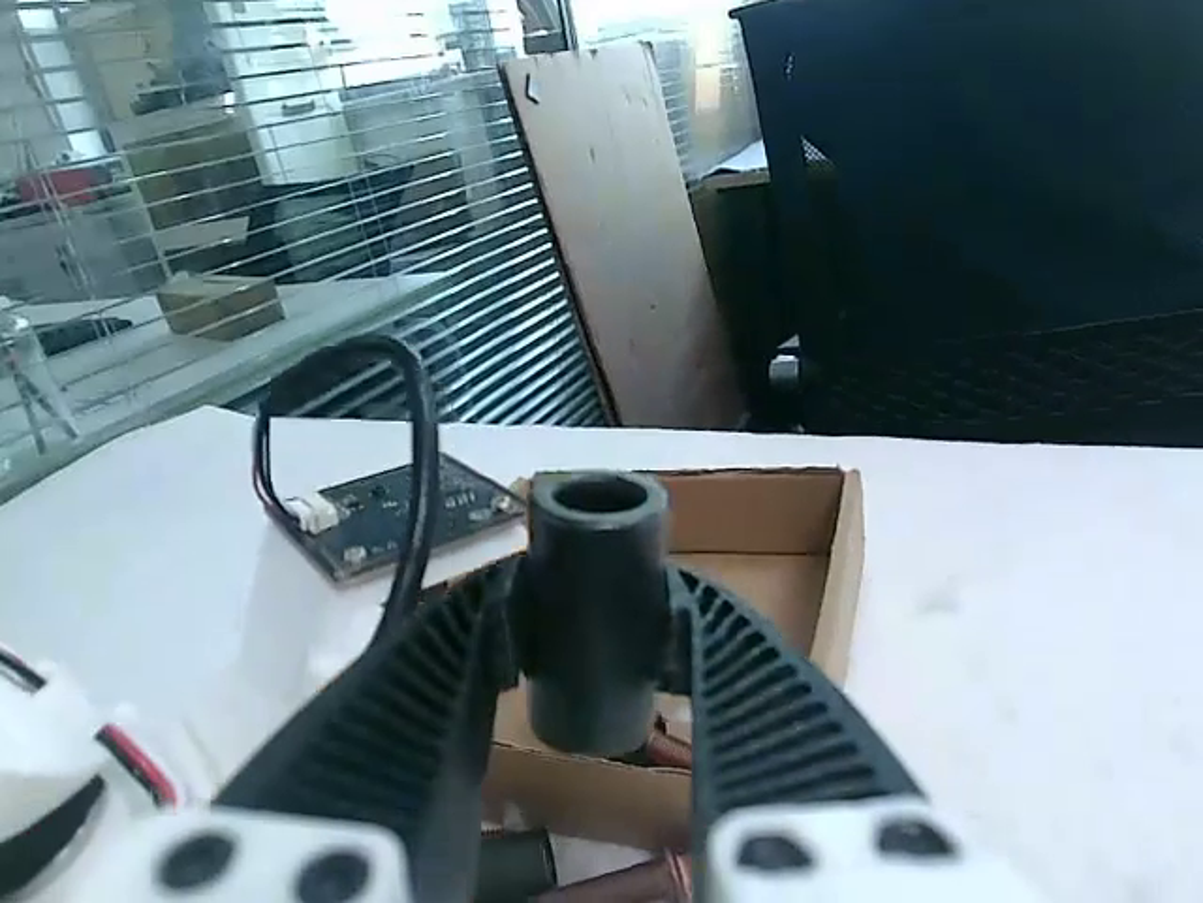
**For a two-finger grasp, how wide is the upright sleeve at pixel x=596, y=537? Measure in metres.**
~0.022 metres.

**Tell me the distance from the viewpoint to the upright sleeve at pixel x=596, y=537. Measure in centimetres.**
~11.0 centimetres.

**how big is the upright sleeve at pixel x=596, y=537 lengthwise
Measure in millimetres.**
~41 millimetres.

